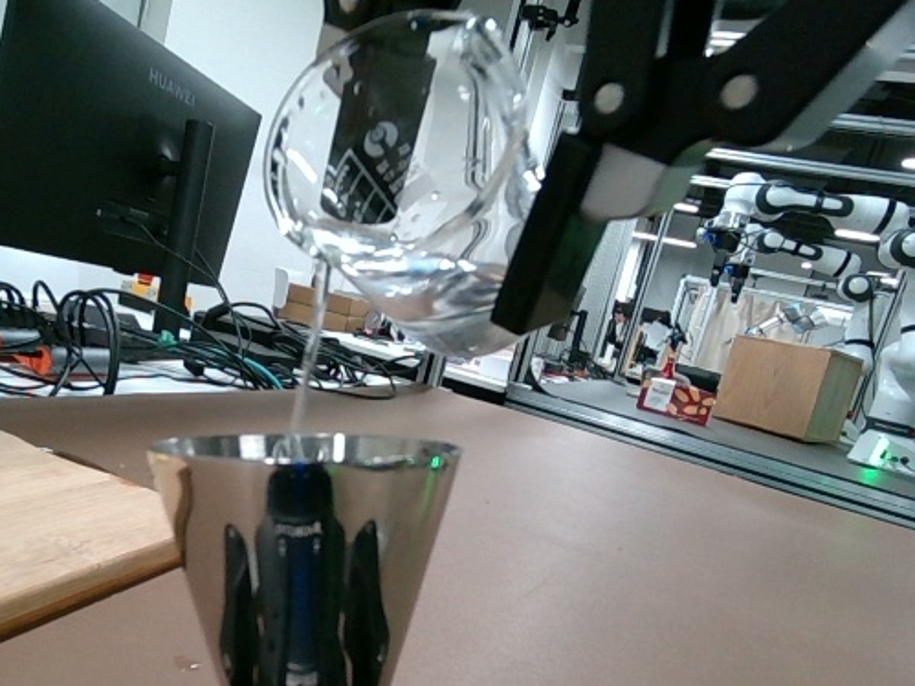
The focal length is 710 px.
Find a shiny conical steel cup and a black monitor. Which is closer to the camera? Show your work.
Shiny conical steel cup: pixel (305, 531), depth ≈ 8.3 cm
Black monitor: pixel (112, 160), depth ≈ 97.3 cm
Compare the depths: 8.3 < 97.3
Closer to the camera: shiny conical steel cup
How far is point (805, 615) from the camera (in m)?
0.531
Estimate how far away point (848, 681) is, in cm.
41.9
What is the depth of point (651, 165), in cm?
17.4
